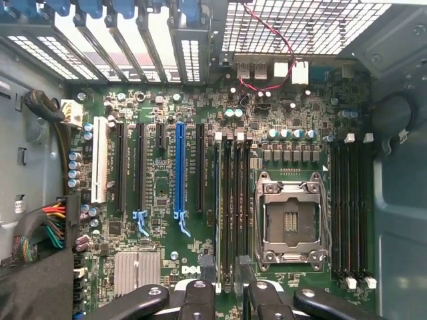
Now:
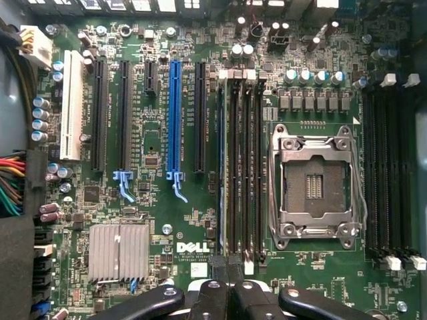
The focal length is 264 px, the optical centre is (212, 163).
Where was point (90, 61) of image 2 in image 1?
[113, 124]
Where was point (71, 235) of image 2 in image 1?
[98, 260]
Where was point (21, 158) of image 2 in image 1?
[62, 203]
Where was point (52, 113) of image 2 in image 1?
[83, 163]
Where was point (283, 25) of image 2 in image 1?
[266, 93]
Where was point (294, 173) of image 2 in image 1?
[275, 211]
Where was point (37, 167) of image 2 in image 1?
[74, 208]
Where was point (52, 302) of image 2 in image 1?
[84, 313]
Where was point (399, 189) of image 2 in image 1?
[358, 223]
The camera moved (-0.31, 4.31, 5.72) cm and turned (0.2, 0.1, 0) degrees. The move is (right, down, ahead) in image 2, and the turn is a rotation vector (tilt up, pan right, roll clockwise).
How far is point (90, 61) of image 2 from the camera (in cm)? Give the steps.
Same point in image 1: (113, 124)
Lens distortion: small
Without the rotation = (113, 124) rotated by (-0.2, -0.1, 0) degrees = (113, 125)
Parallax in y = 125 - 61 = 64 px
Pixels from centre = 125 - 163 = -38 px
Depth = (focal length · move down - pixels from centre · move ahead) / parallax = (264 · 4.31 - (-38) · 5.72) / 64 = (1137.84 - (-217.36)) / 64 = 1355.2 / 64 = 21.2 cm
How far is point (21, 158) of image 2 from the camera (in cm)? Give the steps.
Same point in image 1: (62, 203)
Lens distortion: small
Without the rotation = (62, 203) rotated by (-0.2, -0.1, 0) degrees = (61, 204)
Parallax in y = 204 - 158 = 46 px
Pixels from centre = 204 - 163 = 41 px
Depth = (focal length · move down - pixels from centre · move ahead) / parallax = (264 · 4.31 - 41 · 5.72) / 46 = (1137.84 - 234.52) / 46 = 903.32 / 46 = 19.6 cm
